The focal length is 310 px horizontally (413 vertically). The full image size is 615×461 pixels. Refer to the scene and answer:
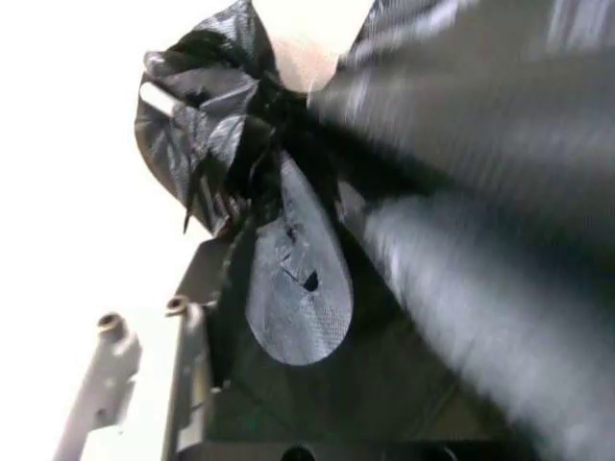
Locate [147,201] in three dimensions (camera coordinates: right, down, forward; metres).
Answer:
(-0.108, -0.016, 0.215)

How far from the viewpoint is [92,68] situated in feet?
0.64

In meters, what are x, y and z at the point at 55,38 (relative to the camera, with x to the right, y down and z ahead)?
(-0.155, -0.091, 0.193)

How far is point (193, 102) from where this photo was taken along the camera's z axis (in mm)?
128

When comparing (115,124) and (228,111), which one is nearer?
(228,111)

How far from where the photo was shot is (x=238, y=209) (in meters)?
0.13

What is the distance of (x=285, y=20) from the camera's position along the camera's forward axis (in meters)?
0.15

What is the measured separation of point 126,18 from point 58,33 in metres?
0.05

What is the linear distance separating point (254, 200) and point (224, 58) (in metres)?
0.05

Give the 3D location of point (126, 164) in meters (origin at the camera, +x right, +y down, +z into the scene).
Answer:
(-0.121, -0.035, 0.212)

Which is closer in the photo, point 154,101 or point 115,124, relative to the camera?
point 154,101

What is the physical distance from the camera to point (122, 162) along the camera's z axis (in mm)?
212

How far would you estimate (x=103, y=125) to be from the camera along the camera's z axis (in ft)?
0.68

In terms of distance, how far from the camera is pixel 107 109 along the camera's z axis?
20.1cm

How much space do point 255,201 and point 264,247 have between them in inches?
0.59

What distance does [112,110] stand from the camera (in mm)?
200

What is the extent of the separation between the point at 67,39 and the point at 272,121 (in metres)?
0.16

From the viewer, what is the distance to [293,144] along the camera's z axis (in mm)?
131

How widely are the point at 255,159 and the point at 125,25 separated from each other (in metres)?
0.12

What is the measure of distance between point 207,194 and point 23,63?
180 millimetres
